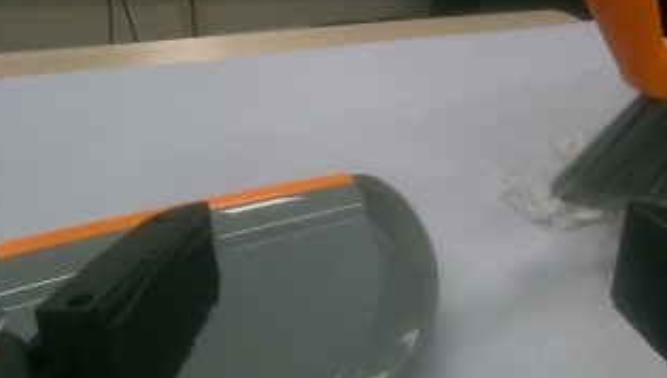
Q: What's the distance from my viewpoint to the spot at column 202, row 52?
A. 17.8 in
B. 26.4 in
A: A
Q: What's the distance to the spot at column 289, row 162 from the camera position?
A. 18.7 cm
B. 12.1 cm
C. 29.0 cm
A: C
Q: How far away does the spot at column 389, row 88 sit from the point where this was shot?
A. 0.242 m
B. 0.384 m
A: B
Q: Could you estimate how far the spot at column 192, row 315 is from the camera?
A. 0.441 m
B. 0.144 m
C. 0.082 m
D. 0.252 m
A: C
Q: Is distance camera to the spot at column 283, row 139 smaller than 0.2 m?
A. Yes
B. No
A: B
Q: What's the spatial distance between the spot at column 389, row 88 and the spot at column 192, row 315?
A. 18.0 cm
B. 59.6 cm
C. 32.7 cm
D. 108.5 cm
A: C
